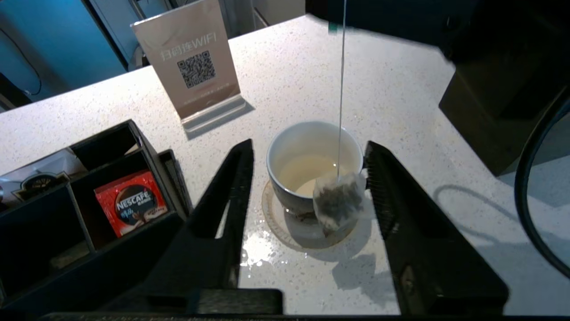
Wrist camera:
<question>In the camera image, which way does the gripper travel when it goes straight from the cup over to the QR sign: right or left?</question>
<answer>left</answer>
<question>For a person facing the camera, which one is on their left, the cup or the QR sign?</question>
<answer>the cup</answer>
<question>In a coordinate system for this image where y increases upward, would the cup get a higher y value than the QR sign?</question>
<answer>no</answer>
